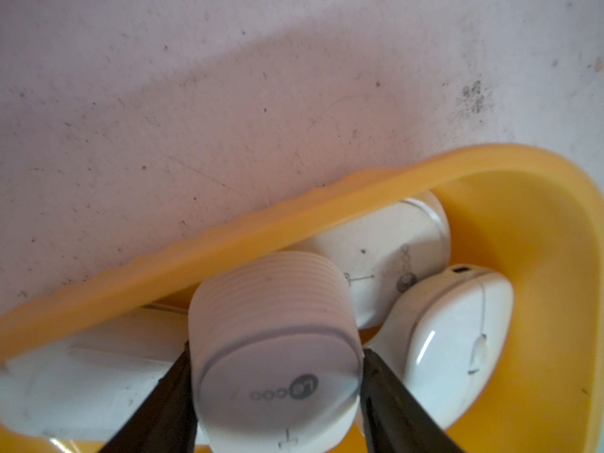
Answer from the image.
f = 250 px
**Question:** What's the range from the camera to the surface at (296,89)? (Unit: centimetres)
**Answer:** Its depth is about 10.7 centimetres.

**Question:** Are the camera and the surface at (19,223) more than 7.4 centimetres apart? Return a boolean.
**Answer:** True

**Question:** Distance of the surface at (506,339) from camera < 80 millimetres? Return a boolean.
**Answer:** False

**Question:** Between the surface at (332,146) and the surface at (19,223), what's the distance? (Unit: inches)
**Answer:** It's about 5.4 inches.

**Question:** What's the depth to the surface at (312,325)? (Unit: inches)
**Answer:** Somewhere near 2.8 inches.

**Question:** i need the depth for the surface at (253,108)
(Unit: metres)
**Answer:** The surface at (253,108) sits about 0.105 metres away.

